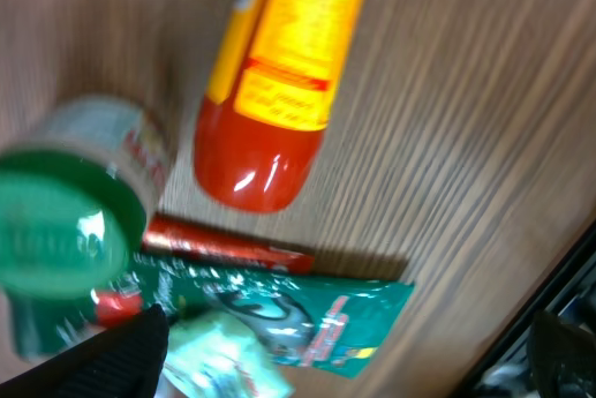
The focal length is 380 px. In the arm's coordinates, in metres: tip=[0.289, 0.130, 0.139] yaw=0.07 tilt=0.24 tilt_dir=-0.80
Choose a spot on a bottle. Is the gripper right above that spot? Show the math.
Bottle: pixel (263, 119)
Spot straight below the gripper: (317, 148)
Error right in the image ~ -0.022 m
Error up in the image ~ 0.019 m
Image right, in the arm's axes = (cos(yaw), sin(yaw)) = (cos(0.07), sin(0.07)) = (0.998, 0.070)
Image up, in the arm's axes = (-sin(yaw), cos(yaw)) = (-0.070, 0.998)
Move = error right * image right + error up * image up = -0.022 * (0.998, 0.070) + 0.019 * (-0.070, 0.998) = (-0.023, 0.017) m
Target = tip + move = (0.289, 0.130) + (-0.023, 0.017) = (0.266, 0.147) m
Distance to move = sqrt((-0.023)**2 + 0.017**2) = 0.029 m
Lined up (within 0.02 m)? 0.029 >= 0.02, so no
